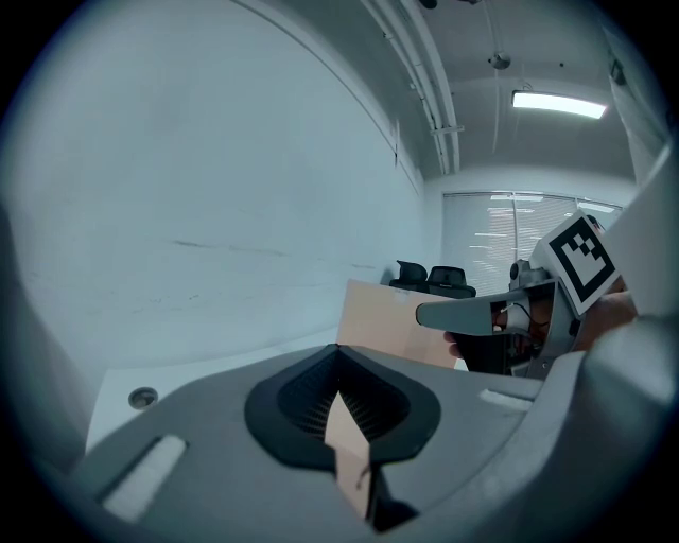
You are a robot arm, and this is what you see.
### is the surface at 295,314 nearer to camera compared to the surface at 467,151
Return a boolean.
True

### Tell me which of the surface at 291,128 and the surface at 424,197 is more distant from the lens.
The surface at 424,197, by depth.

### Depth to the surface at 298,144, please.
Somewhere near 506 millimetres.

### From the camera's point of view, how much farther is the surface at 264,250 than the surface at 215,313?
Something like 105 millimetres.

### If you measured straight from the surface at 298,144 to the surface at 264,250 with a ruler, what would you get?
422 millimetres

